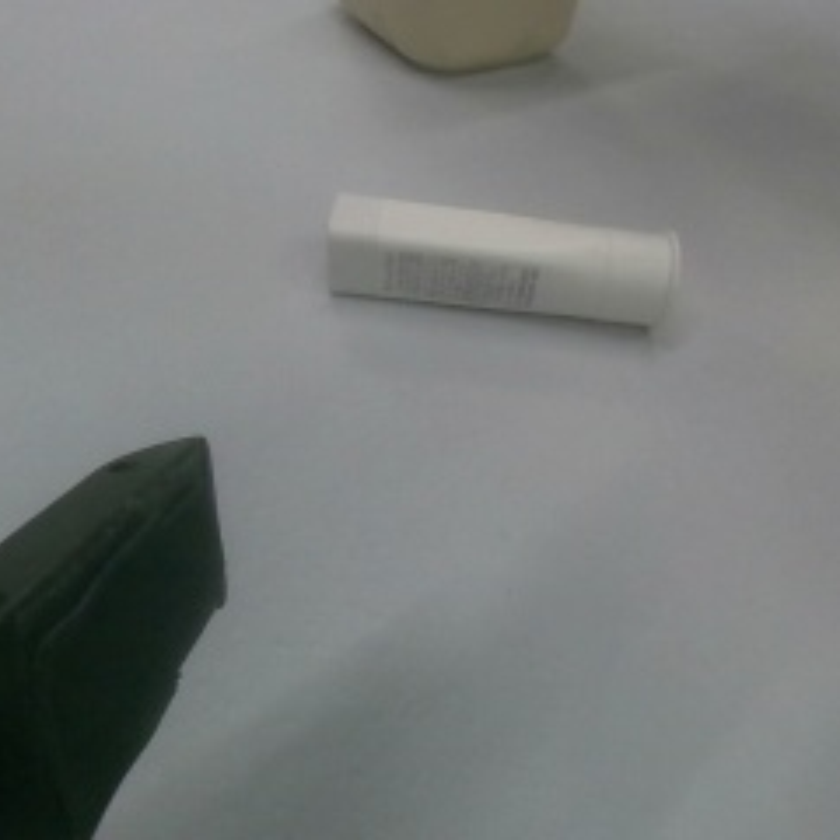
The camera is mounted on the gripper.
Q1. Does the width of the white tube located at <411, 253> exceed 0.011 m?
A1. Yes.

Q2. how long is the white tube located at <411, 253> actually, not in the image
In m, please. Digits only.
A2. 0.086

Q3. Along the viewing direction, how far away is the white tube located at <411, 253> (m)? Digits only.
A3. 0.189

